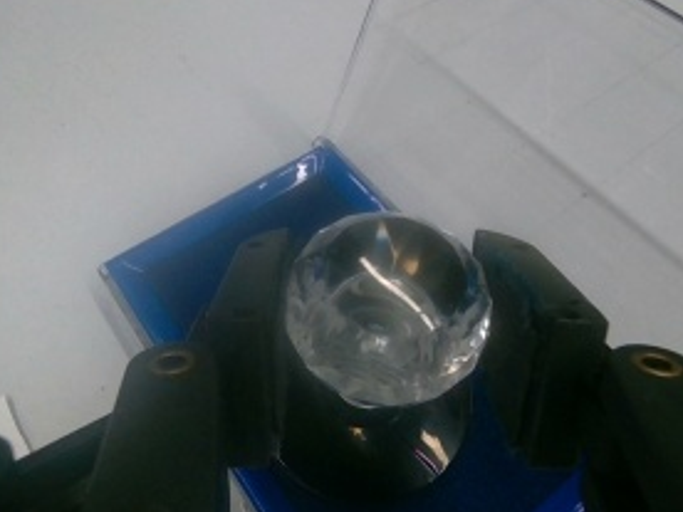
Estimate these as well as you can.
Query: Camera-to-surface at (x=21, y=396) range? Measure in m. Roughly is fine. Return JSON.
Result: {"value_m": 0.15}
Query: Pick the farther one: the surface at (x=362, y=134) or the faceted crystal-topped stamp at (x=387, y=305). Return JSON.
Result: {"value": "surface at (x=362, y=134)"}
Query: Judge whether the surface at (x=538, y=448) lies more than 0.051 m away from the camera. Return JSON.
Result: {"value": true}
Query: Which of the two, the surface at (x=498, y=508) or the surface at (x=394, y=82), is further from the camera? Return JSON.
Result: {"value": "surface at (x=394, y=82)"}
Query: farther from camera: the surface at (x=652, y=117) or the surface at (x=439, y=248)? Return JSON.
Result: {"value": "surface at (x=652, y=117)"}
